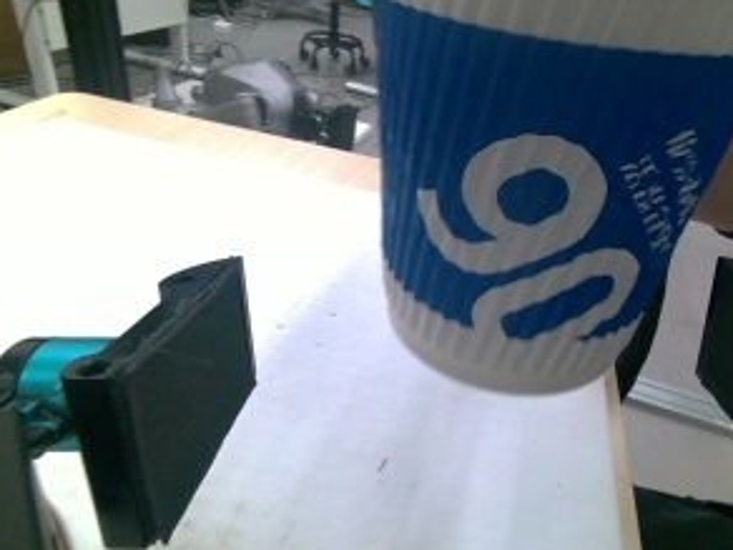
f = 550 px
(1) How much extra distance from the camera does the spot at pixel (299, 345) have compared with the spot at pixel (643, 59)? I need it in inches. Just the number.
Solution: 10
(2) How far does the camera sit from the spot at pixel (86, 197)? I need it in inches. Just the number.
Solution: 17
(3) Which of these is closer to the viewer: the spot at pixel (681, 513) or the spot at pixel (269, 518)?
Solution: spot at pixel (269, 518)
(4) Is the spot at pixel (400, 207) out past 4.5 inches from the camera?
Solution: no
